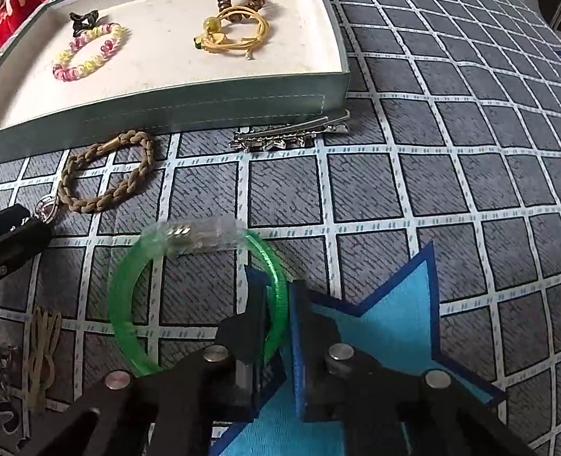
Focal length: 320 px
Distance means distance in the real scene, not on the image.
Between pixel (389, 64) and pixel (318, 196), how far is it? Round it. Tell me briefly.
5 inches

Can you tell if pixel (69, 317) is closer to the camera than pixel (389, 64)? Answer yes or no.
Yes.

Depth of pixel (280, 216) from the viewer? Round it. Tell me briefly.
Depth: 6 inches.

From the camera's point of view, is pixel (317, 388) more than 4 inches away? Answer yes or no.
No.

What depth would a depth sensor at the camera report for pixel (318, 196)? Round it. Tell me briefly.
Somewhere near 6 inches.

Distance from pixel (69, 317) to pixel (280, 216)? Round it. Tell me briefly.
roughly 5 inches

